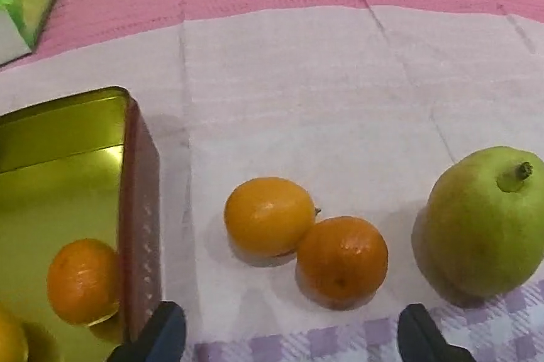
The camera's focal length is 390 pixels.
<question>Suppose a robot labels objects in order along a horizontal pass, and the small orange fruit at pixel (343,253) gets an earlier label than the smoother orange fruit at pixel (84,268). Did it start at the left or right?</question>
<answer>right</answer>
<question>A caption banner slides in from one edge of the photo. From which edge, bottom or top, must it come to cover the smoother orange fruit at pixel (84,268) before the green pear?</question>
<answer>bottom</answer>
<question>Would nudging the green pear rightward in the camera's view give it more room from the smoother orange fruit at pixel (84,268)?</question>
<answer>yes</answer>
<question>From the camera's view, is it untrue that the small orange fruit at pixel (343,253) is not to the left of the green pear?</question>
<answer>yes</answer>
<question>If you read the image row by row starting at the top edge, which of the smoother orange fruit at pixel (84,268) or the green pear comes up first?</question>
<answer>the green pear</answer>
